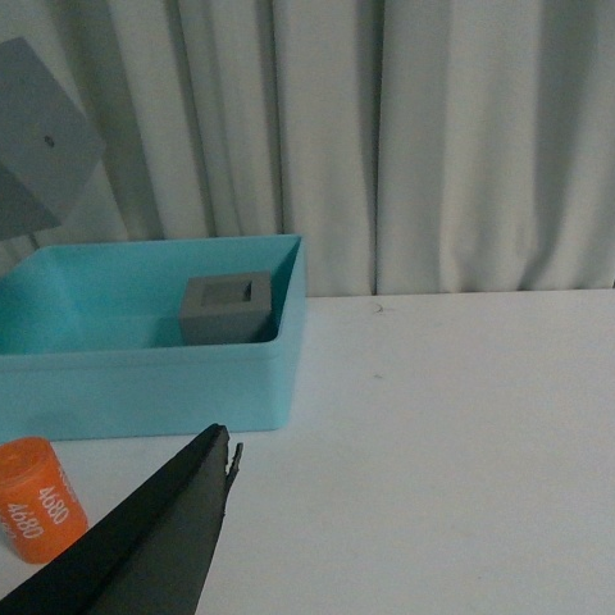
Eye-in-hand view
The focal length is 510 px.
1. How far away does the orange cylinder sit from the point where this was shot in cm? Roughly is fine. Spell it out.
thirty-three centimetres
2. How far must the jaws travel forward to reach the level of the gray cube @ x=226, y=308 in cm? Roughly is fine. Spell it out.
thirty-six centimetres
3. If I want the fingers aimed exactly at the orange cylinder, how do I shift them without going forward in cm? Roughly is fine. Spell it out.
left: twenty-four centimetres, then down: nineteen centimetres
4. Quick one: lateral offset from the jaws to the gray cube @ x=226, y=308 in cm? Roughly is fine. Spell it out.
left: fifteen centimetres
